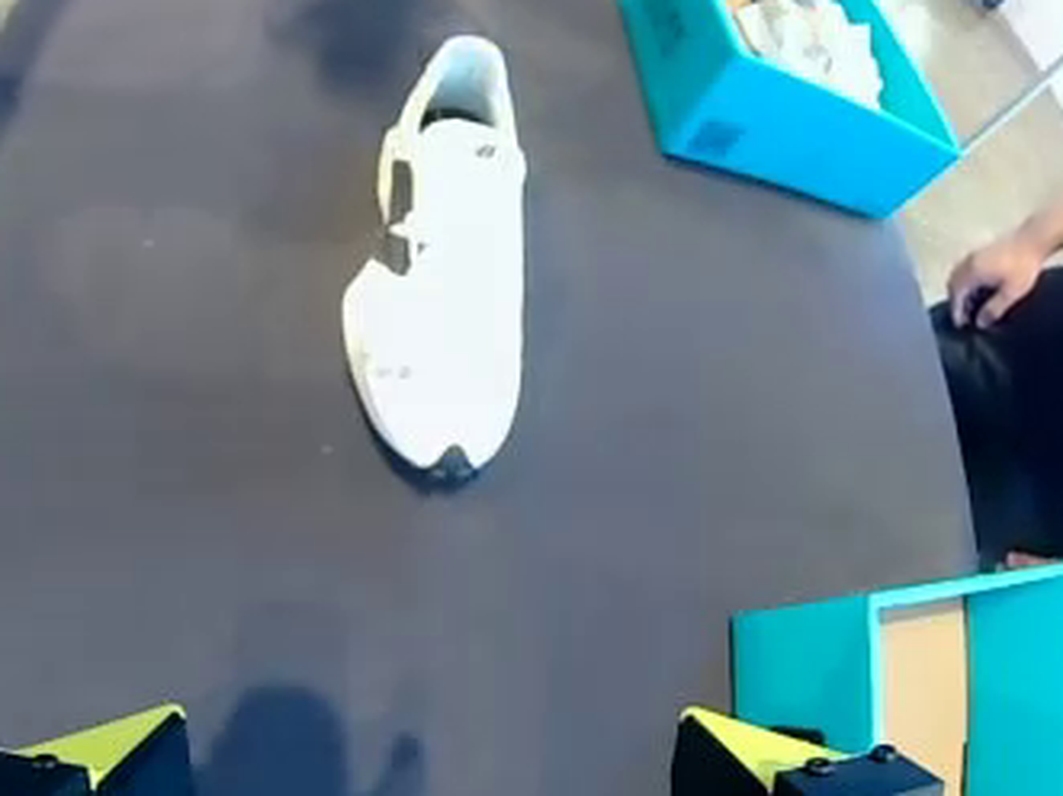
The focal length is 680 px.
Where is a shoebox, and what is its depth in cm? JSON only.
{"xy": [737, 117], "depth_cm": 48.3}
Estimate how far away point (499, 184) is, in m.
0.38
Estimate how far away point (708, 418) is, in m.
0.48
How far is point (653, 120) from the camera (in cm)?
55.3
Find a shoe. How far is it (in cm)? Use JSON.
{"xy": [431, 312], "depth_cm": 37.9}
